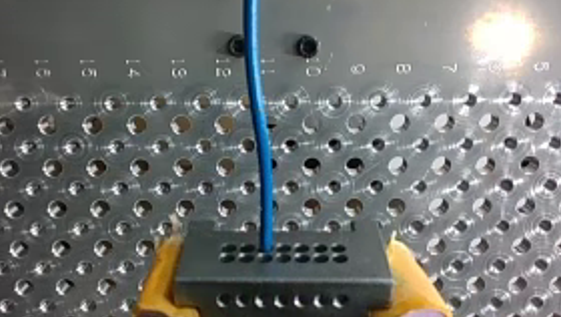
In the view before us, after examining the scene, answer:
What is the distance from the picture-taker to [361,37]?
26.6cm

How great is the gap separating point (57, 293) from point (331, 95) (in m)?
0.165

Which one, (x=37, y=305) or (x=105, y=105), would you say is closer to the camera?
(x=105, y=105)

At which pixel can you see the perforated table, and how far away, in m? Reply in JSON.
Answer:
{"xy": [499, 217], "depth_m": 0.287}

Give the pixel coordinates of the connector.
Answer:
(283, 269)

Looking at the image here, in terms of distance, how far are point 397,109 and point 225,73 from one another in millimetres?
79

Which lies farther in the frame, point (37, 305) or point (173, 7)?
point (37, 305)

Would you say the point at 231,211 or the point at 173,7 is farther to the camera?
the point at 231,211

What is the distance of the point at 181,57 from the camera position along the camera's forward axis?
268 millimetres

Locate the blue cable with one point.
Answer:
(255, 67)

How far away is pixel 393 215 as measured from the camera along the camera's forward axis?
287 millimetres

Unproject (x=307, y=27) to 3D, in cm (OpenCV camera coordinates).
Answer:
(1.2, -5.7, 26.5)

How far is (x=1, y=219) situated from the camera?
11.23 inches

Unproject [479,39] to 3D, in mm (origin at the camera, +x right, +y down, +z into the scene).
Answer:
(87, -52, 267)

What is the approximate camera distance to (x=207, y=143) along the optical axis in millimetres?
279

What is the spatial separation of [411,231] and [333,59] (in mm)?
91

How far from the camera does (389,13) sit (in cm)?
26.4

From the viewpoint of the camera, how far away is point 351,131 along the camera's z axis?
0.908 ft

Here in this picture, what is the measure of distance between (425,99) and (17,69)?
0.183 m

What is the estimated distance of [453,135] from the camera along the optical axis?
277mm
